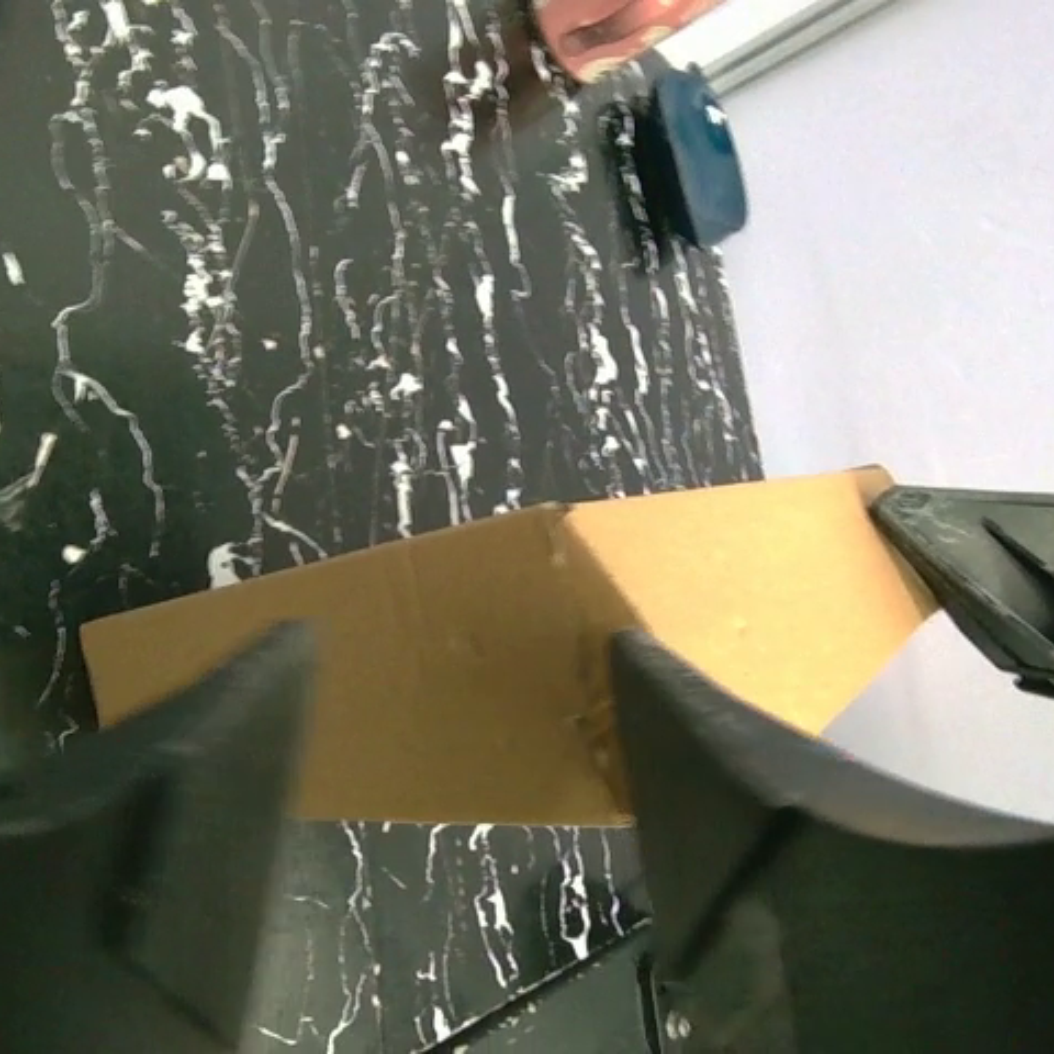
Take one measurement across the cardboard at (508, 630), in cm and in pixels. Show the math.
Real size ≈ 5.7 cm
Endpoints: (483, 522), (554, 823)
Size in the image = sqrt((554 - 483)^2 + (823 - 522)^2) = 309 px
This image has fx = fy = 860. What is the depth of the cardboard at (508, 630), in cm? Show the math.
Distance = focal length * real size / size in the image = 860 * 5.7 / 309 = 15.9 cm
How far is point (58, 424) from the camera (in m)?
0.276
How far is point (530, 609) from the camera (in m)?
0.158
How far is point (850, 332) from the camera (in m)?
0.789
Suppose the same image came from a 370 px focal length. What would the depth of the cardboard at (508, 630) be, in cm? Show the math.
Distance = focal length * real size / size in the image = 370 * 5.7 / 309 = 6.8 cm
